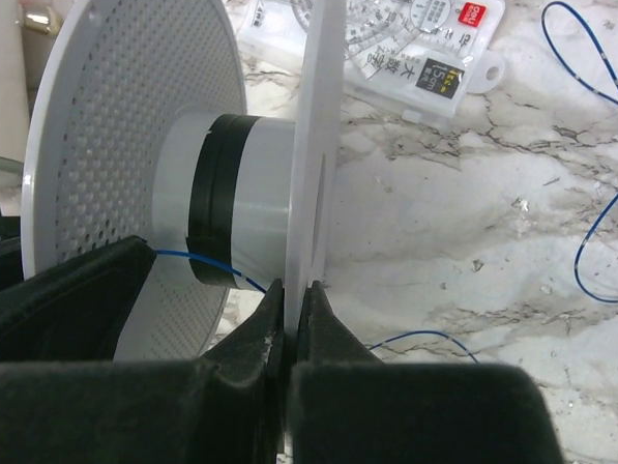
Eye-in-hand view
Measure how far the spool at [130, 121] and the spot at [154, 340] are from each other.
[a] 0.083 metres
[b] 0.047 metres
a
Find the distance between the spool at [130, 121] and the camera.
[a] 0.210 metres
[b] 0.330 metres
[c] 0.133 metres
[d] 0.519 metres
c
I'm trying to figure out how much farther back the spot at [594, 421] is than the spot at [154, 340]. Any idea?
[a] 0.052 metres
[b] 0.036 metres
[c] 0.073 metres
c
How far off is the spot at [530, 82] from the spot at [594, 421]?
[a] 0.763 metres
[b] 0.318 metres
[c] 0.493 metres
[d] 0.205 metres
d
